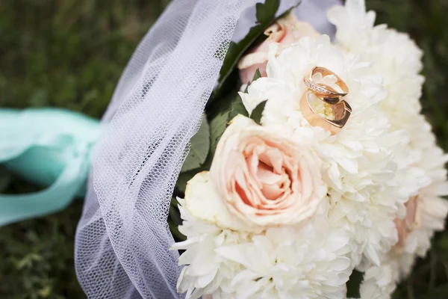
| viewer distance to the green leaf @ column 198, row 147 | 39 centimeters |
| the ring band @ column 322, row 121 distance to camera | 36 centimeters |
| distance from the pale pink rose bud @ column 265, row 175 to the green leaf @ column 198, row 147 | 6 centimeters |
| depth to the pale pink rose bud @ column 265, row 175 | 35 centimeters |
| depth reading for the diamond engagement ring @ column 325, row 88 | 36 centimeters |
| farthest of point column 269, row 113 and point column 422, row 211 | point column 422, row 211 |
